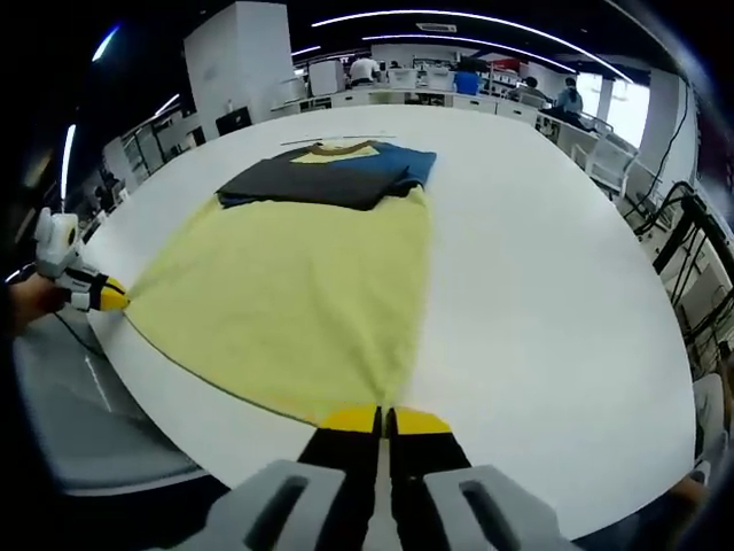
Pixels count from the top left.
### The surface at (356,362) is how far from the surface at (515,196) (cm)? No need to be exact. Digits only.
27

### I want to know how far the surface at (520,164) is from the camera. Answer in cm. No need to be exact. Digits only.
33

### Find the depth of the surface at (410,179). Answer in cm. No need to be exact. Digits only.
25

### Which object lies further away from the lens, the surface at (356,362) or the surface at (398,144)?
surface at (398,144)

